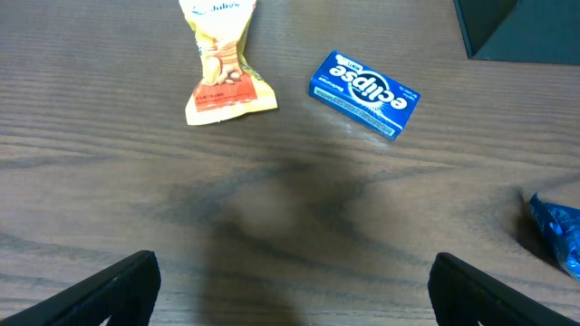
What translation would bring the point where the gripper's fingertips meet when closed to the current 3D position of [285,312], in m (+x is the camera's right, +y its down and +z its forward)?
(-0.003, 0.057, 0.083)

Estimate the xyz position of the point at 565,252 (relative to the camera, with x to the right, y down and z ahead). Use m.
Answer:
(0.167, 0.054, 0.178)

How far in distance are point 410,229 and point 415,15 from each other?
207mm

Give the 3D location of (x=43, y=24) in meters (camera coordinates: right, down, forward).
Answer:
(-0.219, -0.122, 0.256)

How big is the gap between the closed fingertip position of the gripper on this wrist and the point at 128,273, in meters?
0.047

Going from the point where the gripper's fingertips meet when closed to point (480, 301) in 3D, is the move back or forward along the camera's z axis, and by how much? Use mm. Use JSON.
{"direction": "back", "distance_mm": 26}

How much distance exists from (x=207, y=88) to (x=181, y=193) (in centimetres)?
7.7

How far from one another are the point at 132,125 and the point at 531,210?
0.963ft

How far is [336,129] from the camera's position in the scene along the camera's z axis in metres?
0.228

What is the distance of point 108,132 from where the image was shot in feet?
0.718

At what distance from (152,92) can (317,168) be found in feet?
0.474

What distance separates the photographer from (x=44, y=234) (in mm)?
190

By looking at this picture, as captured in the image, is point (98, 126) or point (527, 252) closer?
point (527, 252)

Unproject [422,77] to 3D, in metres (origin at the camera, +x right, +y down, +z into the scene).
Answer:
(0.112, -0.074, 0.252)

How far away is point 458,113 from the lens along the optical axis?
23.9 cm

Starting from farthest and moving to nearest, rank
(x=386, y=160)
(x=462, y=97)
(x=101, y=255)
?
1. (x=462, y=97)
2. (x=386, y=160)
3. (x=101, y=255)

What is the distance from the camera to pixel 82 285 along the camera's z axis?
6.8cm

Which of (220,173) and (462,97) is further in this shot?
(462,97)

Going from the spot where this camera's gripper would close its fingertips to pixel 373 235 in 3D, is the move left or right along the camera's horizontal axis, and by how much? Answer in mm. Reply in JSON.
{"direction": "right", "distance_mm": 56}

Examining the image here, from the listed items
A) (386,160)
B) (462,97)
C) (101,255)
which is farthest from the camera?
(462,97)

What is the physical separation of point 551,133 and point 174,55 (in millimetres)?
317

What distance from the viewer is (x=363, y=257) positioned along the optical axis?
0.192 metres

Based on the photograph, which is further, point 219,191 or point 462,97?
point 462,97

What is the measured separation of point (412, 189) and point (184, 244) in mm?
162

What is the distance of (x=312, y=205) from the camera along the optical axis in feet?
0.671

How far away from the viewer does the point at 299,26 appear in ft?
0.879

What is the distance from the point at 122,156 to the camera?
213mm
